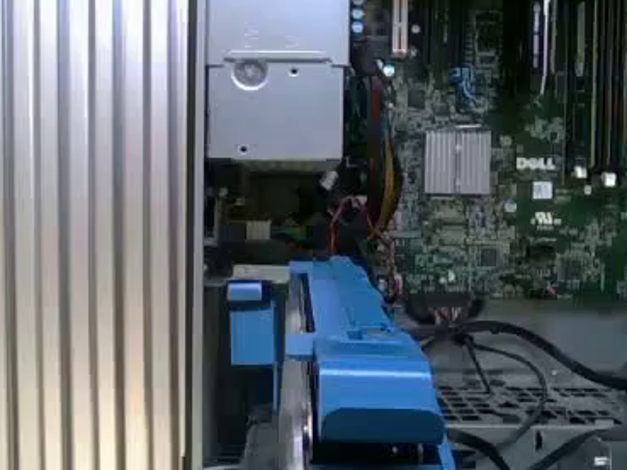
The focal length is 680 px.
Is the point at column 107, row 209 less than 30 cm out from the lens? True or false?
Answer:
false
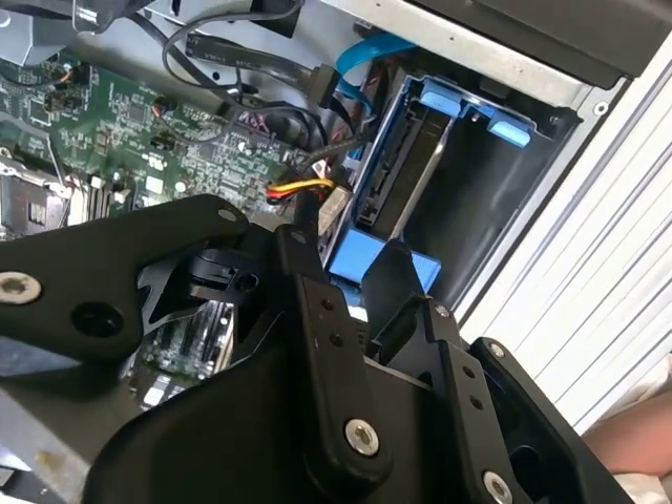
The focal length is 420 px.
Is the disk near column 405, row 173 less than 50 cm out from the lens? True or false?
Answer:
true
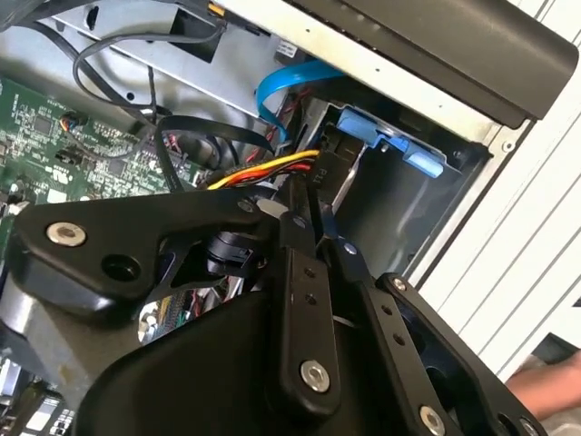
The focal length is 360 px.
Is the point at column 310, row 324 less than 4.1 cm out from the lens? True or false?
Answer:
false
